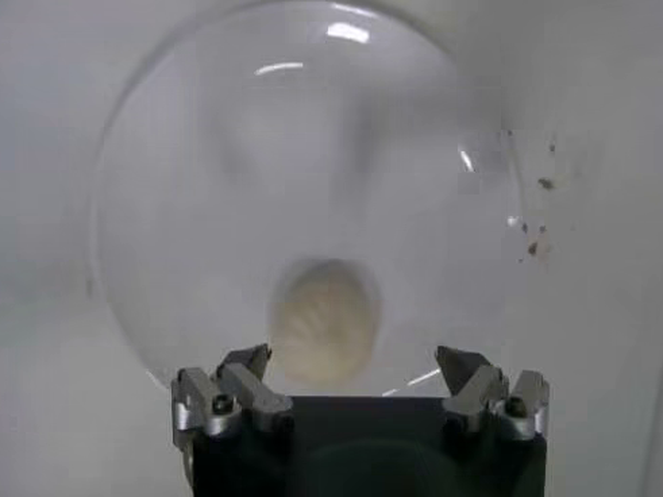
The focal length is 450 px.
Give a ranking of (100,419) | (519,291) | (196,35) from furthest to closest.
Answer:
(519,291) → (100,419) → (196,35)

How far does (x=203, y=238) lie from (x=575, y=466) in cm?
39.7

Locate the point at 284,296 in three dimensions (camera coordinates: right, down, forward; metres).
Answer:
(-0.036, 0.037, 0.345)

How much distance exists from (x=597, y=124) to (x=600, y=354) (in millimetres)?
206

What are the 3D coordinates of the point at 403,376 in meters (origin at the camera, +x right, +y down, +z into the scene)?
(0.058, 0.103, 0.360)

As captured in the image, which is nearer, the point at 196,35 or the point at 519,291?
the point at 196,35

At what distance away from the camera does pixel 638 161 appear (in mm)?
396

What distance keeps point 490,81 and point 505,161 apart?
2.74 inches

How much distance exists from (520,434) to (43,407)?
0.33 metres

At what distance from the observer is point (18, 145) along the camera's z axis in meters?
0.31

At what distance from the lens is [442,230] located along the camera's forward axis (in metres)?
0.36

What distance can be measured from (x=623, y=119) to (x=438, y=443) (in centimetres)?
37.7

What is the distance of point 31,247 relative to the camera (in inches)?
12.50

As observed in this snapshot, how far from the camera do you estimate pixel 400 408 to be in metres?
0.16

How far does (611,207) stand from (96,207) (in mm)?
417

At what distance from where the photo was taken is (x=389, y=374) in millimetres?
359

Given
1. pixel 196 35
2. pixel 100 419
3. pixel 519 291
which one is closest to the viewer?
pixel 196 35

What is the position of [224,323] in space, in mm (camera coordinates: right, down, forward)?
(-81, 57, 340)

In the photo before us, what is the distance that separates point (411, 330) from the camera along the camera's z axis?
1.186 ft

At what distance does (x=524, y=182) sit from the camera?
1.226 ft

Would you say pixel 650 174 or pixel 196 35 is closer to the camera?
pixel 196 35

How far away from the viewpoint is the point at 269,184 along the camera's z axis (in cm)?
33.8

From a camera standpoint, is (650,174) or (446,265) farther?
(650,174)
